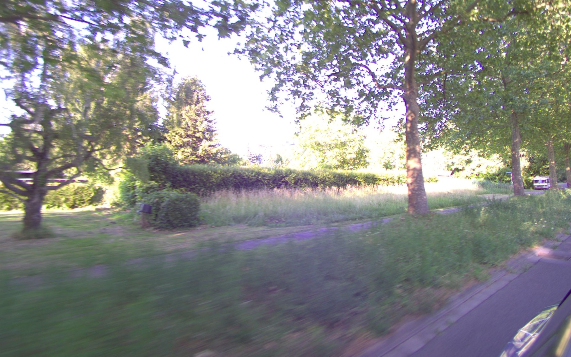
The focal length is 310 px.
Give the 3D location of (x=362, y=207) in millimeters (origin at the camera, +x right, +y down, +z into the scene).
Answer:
(4966, 1806, 20437)

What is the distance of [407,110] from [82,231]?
13914 millimetres

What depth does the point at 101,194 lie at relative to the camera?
26.5 metres

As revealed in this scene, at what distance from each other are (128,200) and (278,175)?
11.0 m

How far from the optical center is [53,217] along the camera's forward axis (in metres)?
16.2

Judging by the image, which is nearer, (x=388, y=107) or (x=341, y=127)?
(x=388, y=107)

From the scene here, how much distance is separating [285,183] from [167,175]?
9.55 metres

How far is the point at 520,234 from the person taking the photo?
6411 millimetres

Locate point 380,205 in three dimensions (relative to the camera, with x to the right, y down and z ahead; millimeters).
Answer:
(6417, 1778, 21524)

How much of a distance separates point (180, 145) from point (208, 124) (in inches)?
179

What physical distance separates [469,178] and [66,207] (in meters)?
53.2

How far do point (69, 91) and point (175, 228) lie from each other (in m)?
7.20

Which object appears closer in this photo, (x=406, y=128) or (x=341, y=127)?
(x=406, y=128)

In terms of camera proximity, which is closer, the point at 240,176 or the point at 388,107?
the point at 388,107

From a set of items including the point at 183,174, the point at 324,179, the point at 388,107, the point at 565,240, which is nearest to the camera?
the point at 565,240

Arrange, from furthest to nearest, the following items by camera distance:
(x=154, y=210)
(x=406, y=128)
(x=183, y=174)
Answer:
(x=183, y=174)
(x=154, y=210)
(x=406, y=128)

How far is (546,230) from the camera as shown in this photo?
7914 mm

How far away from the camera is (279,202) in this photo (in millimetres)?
18168

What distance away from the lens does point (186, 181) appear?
810 inches

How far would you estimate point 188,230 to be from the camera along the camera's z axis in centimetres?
1373

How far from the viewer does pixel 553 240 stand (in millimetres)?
7485

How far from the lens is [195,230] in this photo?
13.6 meters

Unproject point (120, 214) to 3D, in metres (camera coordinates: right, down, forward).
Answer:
(-9.73, 2.06, 18.35)
